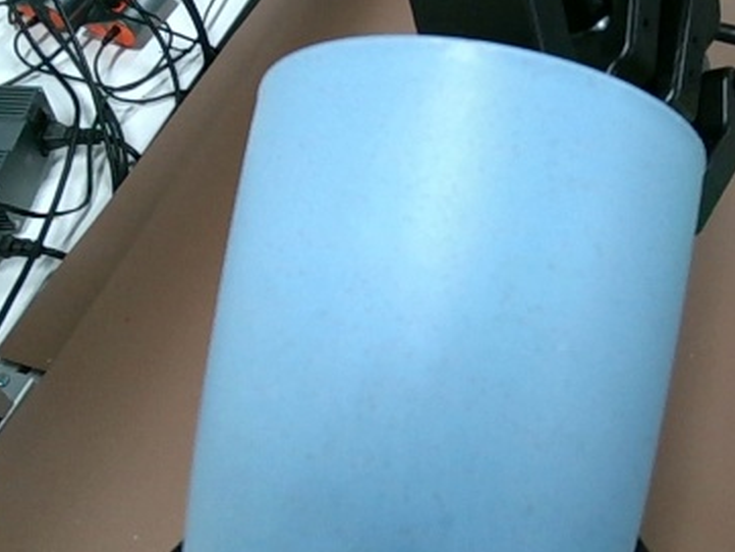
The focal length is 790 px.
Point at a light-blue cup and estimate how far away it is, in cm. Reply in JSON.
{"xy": [459, 249], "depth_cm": 10.0}
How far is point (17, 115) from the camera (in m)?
0.623
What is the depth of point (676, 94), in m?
0.195
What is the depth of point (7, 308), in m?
0.574
